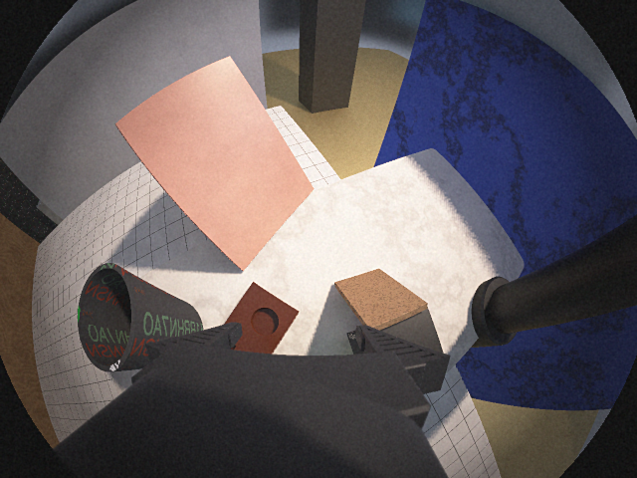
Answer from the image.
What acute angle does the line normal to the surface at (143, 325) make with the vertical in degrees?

89

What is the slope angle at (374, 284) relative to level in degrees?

50

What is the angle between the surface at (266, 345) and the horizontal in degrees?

0

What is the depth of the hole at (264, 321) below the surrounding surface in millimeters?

8

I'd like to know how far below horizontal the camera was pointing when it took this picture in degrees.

64

